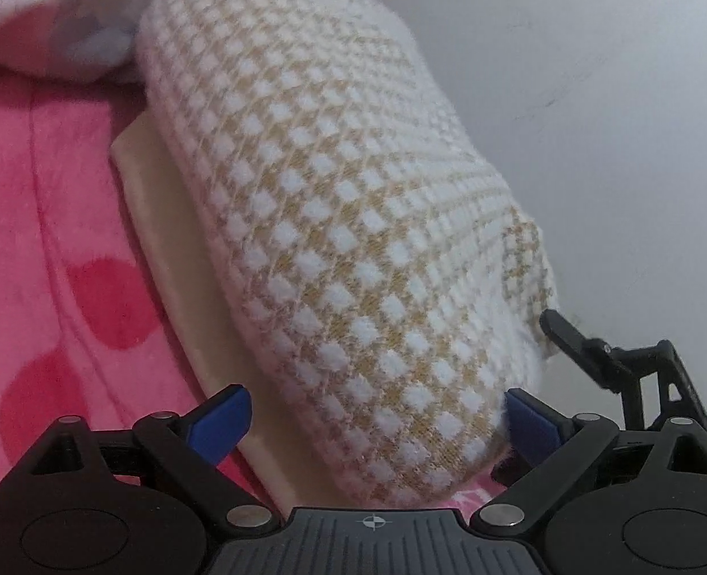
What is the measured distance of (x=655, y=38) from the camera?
2.347ft

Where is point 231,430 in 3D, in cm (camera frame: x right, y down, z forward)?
(-3.9, 4.5, 12.8)

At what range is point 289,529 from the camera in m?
0.061

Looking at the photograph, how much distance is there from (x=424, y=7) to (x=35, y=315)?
1.205 metres

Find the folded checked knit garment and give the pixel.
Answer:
[333, 212]

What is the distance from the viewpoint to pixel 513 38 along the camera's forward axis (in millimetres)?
901

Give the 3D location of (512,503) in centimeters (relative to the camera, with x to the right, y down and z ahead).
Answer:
(2.8, 3.8, 6.5)

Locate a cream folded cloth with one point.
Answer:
(169,212)

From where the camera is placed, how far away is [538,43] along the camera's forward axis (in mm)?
873

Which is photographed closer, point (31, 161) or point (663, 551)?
point (663, 551)

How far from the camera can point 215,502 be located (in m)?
0.067

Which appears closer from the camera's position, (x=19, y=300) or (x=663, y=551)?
(x=663, y=551)

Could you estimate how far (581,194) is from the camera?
90.9 centimetres

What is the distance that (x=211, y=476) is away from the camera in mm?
75

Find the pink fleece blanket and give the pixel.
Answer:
(3,259)

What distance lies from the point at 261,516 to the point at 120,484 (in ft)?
0.093

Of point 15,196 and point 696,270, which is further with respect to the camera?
point 696,270

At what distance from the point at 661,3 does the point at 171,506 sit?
4.078ft

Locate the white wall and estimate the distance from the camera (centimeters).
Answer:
(630,59), 76.5 centimeters

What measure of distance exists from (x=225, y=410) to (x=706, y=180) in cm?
110.4

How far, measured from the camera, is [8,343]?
126 mm
